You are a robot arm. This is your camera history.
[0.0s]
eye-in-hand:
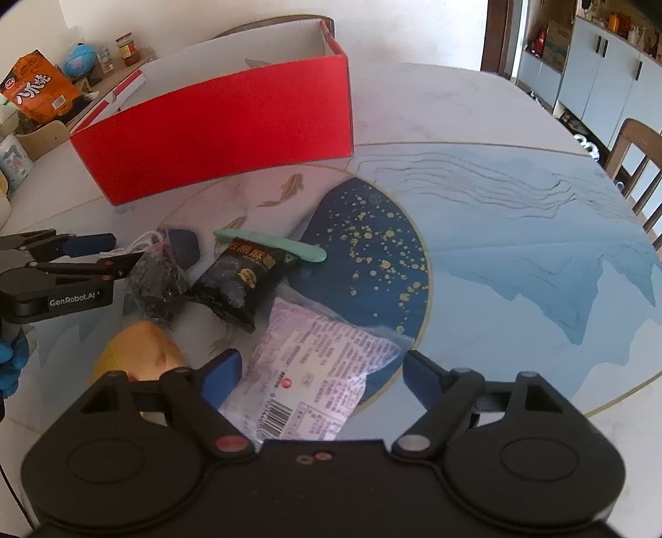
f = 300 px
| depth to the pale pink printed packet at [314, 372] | 12cm. |
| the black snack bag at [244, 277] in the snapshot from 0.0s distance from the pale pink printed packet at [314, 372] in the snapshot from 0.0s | 8cm. |
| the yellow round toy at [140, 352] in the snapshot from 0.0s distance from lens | 14cm. |
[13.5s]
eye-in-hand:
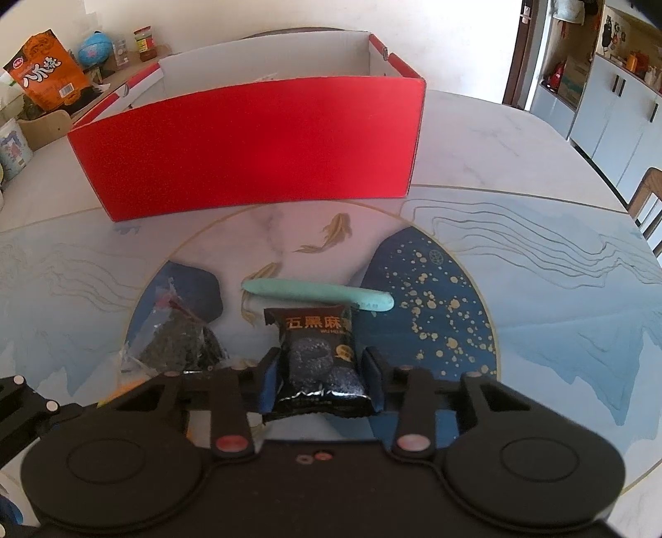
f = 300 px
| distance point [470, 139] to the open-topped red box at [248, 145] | 27cm. |
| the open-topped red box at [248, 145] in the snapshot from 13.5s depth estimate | 20cm. |
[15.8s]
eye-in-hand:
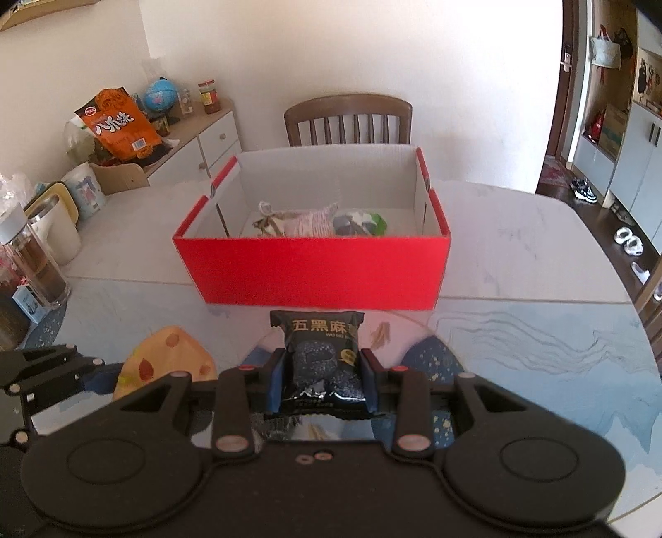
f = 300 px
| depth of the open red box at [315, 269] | 30cm. |
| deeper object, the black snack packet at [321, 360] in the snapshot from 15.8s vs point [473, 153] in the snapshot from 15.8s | Point [473, 153] in the snapshot from 15.8s. |
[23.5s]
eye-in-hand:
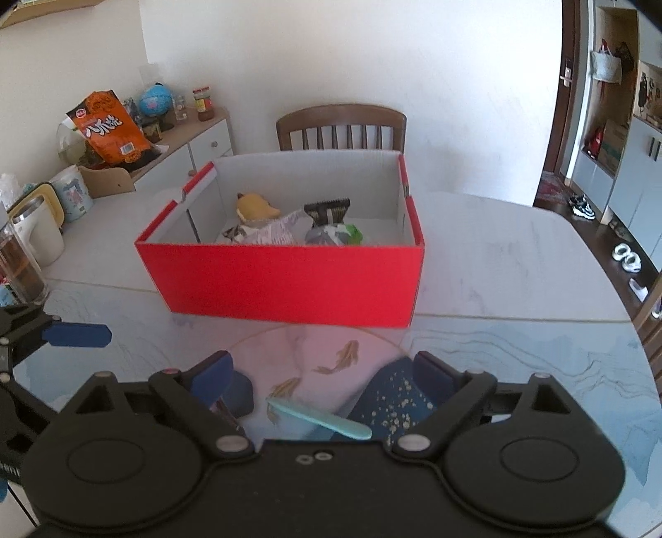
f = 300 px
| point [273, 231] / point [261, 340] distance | 11cm. |
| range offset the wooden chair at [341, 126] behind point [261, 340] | 69cm. |
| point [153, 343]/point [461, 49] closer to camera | Point [153, 343]. |
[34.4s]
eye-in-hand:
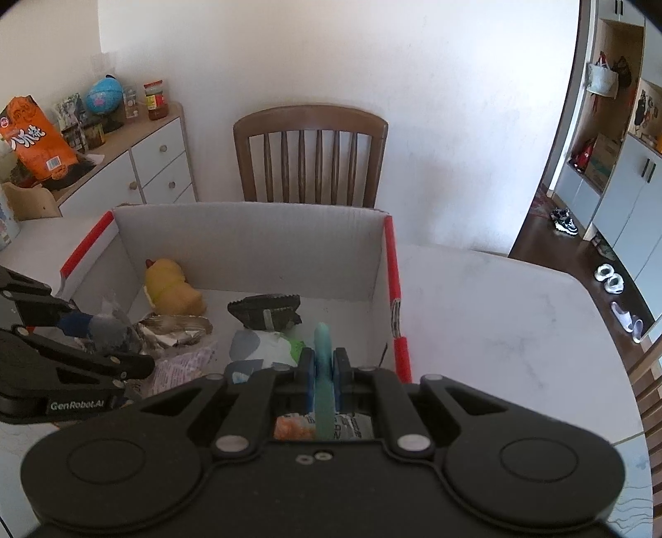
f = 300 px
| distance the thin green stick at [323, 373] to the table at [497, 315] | 27cm. |
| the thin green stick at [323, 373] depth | 12cm. |
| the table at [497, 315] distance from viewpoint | 31cm. |
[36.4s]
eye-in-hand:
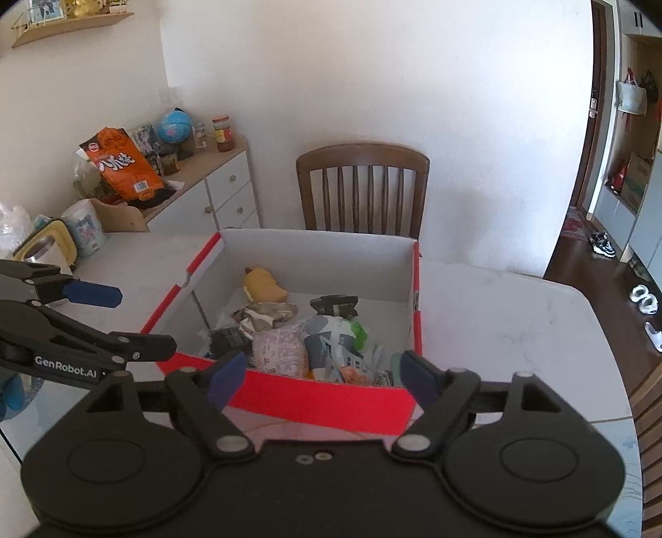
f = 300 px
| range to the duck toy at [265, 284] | 41cm. |
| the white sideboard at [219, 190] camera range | 97cm. |
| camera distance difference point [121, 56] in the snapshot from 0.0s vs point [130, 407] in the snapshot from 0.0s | 68cm. |
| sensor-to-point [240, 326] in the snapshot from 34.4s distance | 29cm. |
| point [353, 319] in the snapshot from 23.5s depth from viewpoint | 30cm. |
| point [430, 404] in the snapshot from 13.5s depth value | 7cm. |
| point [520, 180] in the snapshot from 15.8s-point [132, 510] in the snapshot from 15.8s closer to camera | Point [132, 510] in the snapshot from 15.8s. |
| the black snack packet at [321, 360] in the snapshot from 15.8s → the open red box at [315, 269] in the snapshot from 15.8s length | 18cm. |
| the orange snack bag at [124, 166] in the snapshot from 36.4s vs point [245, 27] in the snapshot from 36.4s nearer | The orange snack bag at [124, 166] in the snapshot from 36.4s. |
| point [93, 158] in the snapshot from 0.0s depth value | 23cm. |
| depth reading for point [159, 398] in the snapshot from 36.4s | 8cm. |
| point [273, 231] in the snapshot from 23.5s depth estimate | 31cm. |
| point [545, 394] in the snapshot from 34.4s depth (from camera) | 24cm. |
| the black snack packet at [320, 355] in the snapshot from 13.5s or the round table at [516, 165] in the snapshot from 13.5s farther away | The round table. |
